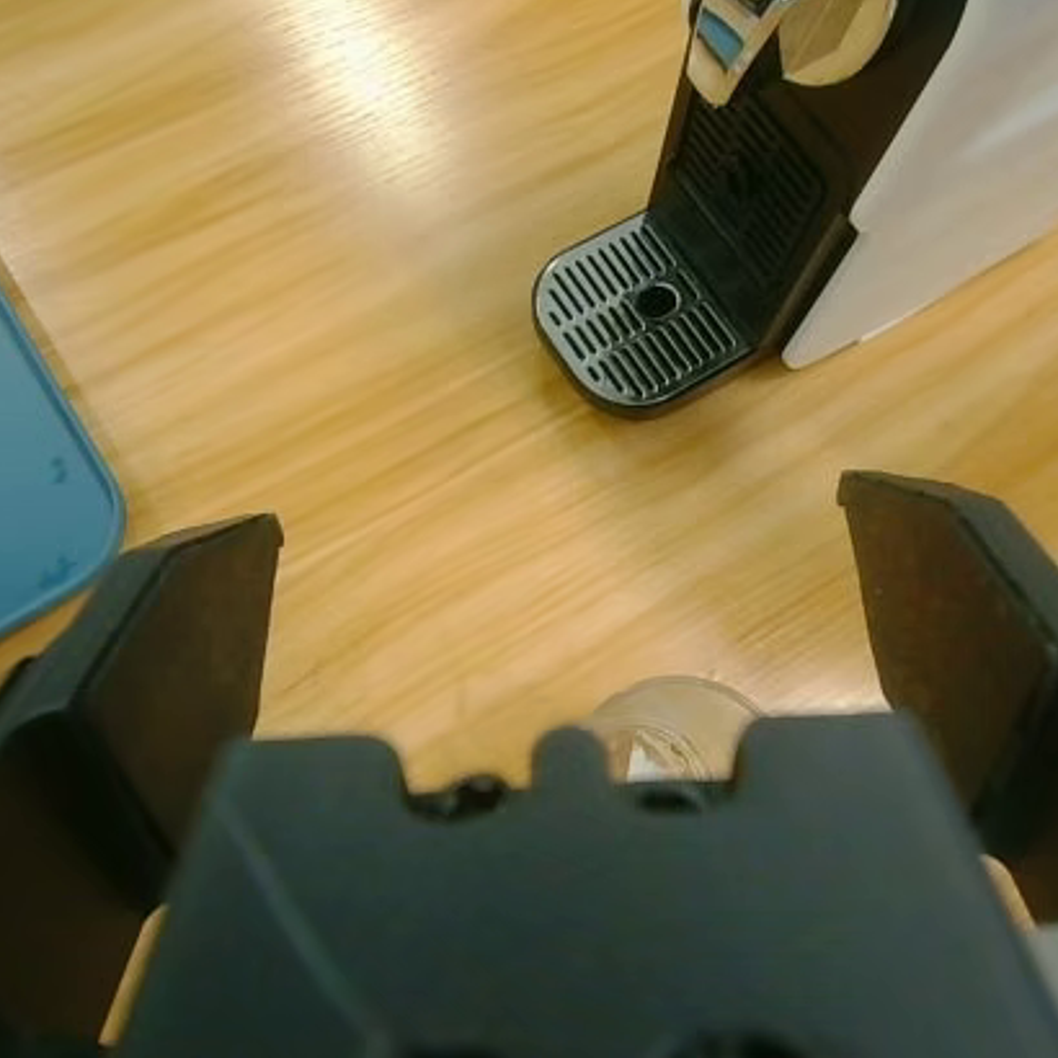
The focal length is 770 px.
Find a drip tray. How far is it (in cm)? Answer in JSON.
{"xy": [630, 323], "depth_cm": 33.2}
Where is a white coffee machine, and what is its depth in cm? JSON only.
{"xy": [919, 78], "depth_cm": 20.3}
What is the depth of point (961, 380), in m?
0.367
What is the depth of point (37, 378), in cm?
32.7
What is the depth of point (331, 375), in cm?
34.2
